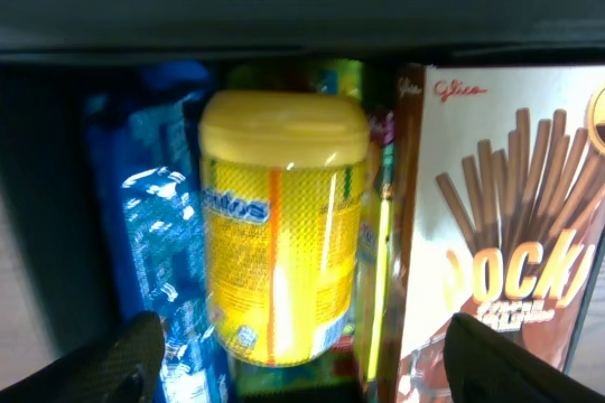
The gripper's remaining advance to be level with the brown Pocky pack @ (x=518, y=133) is 0.027 meters.
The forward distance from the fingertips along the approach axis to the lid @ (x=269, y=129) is 0.028 meters.
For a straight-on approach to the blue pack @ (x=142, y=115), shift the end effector 0.050 meters left and 0.046 meters up.
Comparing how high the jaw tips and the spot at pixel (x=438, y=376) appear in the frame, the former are higher.
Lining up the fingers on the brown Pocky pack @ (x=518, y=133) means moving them 0.061 meters right and 0.045 meters up.
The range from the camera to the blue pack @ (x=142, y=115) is 0.118 meters.
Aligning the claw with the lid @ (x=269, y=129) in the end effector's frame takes 0.008 meters left and 0.046 meters up.
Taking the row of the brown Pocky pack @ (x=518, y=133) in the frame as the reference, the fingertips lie below it.
